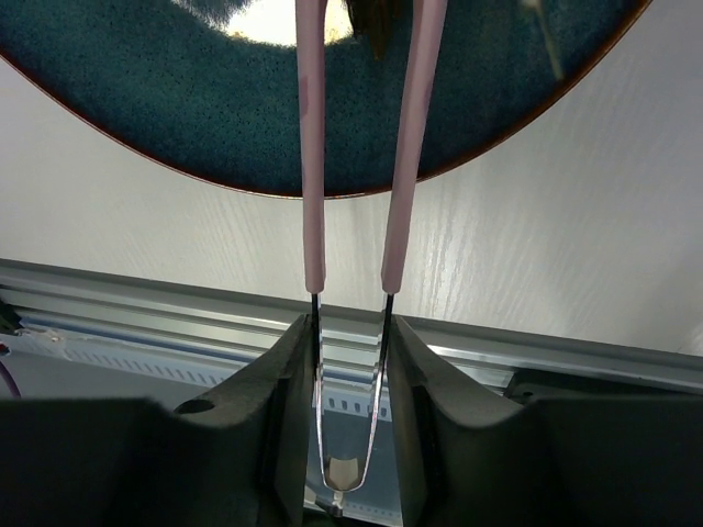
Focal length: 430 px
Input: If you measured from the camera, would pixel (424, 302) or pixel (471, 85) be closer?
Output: pixel (471, 85)
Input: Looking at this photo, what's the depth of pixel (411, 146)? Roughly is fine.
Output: 13 cm
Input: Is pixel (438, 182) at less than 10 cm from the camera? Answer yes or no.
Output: no
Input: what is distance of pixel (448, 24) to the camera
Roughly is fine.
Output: 12 cm
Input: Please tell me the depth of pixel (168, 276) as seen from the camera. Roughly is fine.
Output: 28 cm
